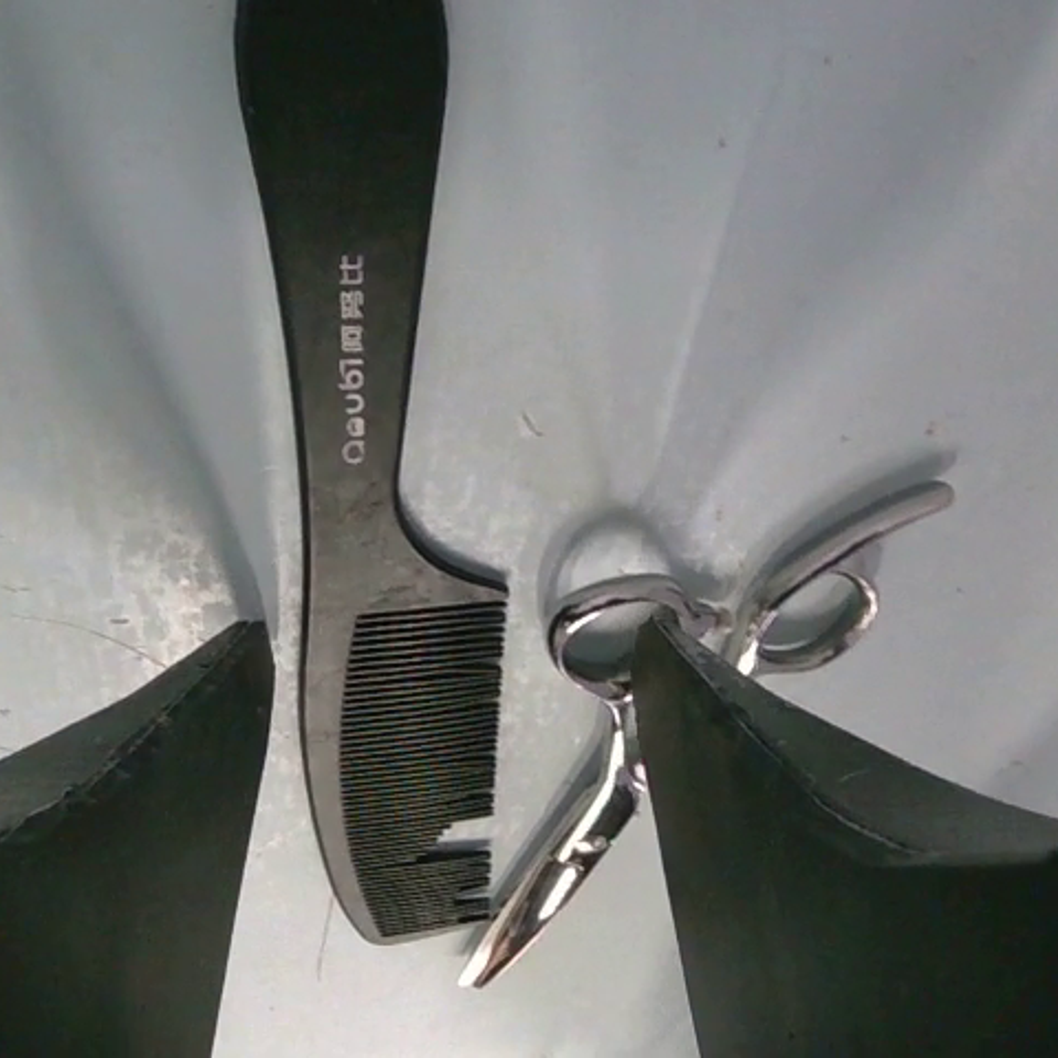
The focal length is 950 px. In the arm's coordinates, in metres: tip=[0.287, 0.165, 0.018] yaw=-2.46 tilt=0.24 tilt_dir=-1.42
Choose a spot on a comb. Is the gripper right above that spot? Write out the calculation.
Comb: at (340, 56)
Where the gripper would land: (447, 615)
Gap right in the picture ≈ -0.011 m
Gap up in the picture ≈ 0.083 m
Picture right, in the arm's axes = (cos(yaw), sin(yaw)) = (cos(-2.46), sin(-2.46)) = (-0.777, -0.630)
Picture up, in the arm's axes = (-sin(yaw), cos(yaw)) = (0.630, -0.777)
Move = gap right × picture right + gap up × picture up = -0.011 × (-0.777, -0.630) + 0.083 × (0.630, -0.777) = (0.061, -0.058) m
New position = tip + move = (0.287, 0.165) + (0.061, -0.058) = (0.348, 0.107) m
Distance to move = √(0.061² + (-0.058)²) = 0.084 m
Lined up (within 0.02 m)? 0.084 ≥ 0.02, so no
